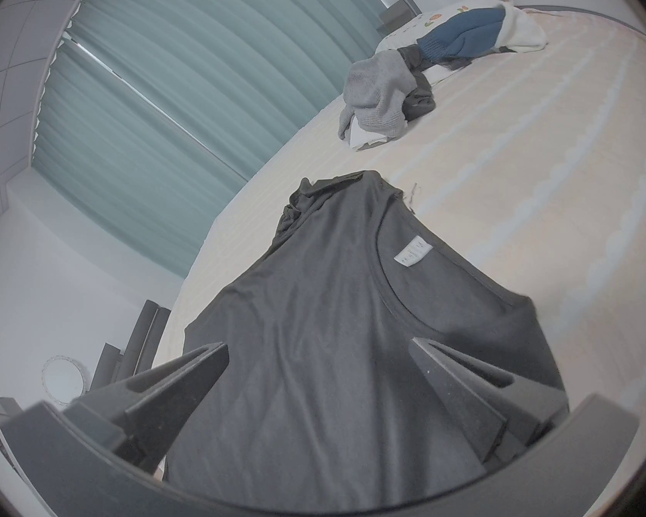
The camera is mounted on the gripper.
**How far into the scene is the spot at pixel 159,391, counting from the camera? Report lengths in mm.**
About 44 millimeters from the camera.

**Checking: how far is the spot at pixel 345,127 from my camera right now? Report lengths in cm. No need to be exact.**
Close to 41 centimeters.

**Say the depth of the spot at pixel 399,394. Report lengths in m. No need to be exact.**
Approximately 0.12 meters.

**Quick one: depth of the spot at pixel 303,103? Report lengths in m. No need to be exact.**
1.16 meters, roughly.

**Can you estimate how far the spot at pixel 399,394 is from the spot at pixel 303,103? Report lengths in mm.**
approx 1586 millimeters

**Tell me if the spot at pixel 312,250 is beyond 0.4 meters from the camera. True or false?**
False

